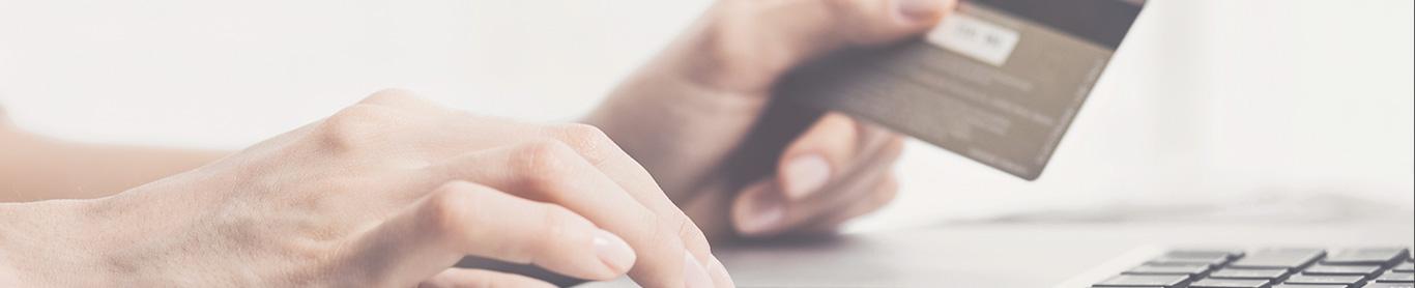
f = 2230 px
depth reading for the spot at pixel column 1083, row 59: 398 millimetres
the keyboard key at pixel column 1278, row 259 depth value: 367 millimetres
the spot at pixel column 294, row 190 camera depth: 305 millimetres
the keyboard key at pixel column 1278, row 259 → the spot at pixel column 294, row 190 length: 163 millimetres
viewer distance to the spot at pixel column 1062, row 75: 397 millimetres
